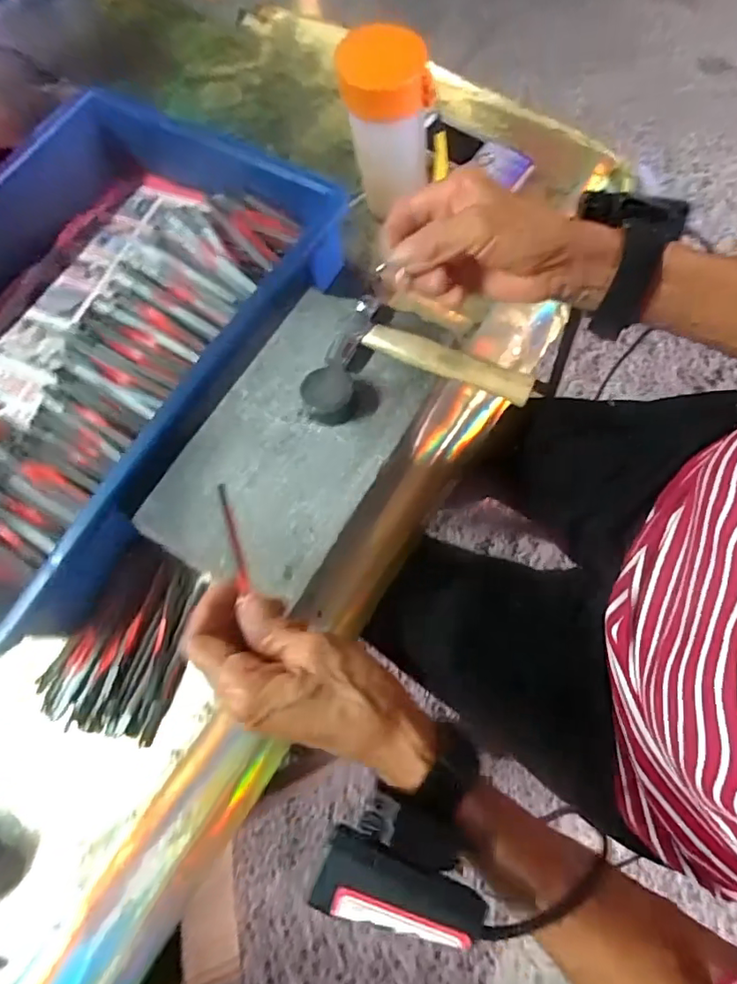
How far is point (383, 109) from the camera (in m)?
0.423
